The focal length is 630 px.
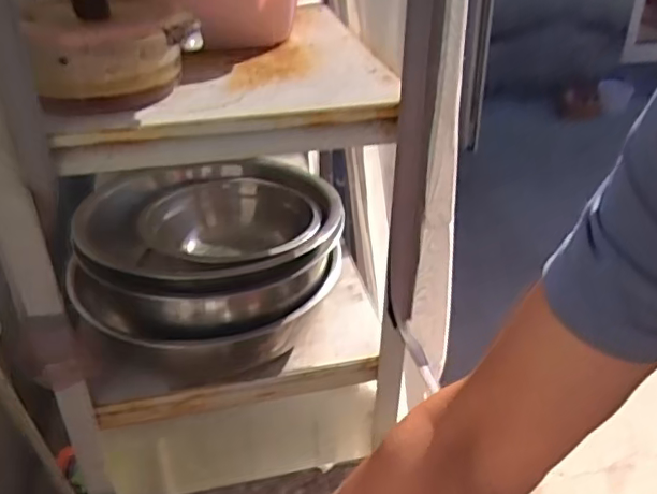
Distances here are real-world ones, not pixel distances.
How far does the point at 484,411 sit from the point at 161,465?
491mm

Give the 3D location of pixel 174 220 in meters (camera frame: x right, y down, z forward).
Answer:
(-0.169, -0.029, 0.696)

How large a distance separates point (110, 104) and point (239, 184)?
0.252 metres

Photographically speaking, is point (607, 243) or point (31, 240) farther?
point (31, 240)

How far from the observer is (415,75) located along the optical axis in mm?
500

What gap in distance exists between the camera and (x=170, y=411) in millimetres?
651

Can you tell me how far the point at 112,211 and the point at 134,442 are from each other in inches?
10.30

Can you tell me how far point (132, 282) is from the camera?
55.3 cm

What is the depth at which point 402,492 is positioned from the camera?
35.2 cm

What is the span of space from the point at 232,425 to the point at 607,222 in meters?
0.534

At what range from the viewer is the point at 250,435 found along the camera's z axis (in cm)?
74.9

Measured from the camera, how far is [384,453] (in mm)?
362

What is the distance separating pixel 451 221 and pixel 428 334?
137 millimetres

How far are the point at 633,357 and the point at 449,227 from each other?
1.005ft

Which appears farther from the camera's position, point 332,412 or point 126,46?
point 332,412

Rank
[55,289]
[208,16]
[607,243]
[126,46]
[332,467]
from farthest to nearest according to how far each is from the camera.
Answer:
[332,467]
[208,16]
[55,289]
[126,46]
[607,243]

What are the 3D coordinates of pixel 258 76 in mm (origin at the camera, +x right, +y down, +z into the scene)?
(-63, -152, 568)

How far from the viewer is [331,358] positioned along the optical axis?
0.683 meters

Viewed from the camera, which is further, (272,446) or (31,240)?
(272,446)

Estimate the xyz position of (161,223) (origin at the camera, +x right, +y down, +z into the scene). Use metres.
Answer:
(-0.180, -0.025, 0.683)

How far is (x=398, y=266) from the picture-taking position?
610mm

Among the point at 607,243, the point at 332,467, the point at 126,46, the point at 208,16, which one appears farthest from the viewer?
the point at 332,467

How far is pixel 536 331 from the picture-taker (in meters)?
0.345
